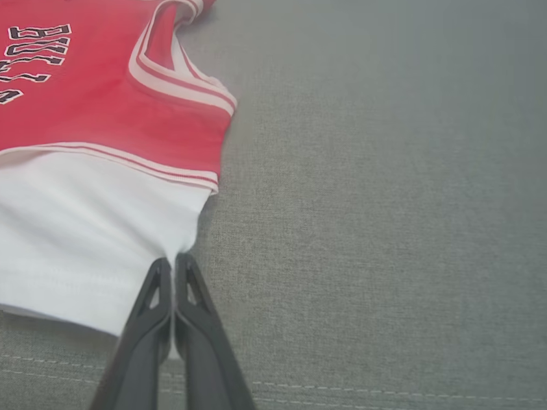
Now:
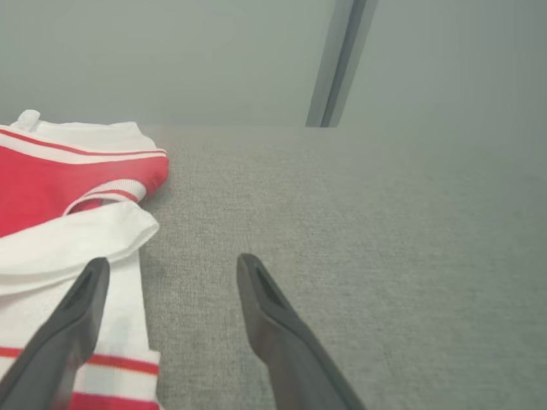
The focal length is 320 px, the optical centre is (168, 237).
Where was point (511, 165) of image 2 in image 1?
[493, 8]
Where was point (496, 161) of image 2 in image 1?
[482, 5]
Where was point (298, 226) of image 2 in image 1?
[309, 31]
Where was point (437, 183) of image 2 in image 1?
[423, 13]
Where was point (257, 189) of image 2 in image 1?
[282, 13]
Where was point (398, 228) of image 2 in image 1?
[381, 33]
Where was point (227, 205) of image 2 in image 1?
[260, 21]
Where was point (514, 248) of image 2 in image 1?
[463, 47]
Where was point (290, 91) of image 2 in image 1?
out of view
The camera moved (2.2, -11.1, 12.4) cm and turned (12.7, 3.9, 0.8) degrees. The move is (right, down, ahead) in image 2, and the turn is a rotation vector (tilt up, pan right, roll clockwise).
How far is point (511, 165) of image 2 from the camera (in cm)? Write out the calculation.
Match in image 1: (493, 8)
Lens distortion: too large to triangulate
Estimated depth ≈ 27.1 cm
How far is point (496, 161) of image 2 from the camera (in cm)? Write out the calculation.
Match in image 1: (482, 5)
Lens distortion: too large to triangulate
Estimated depth ≈ 27.5 cm
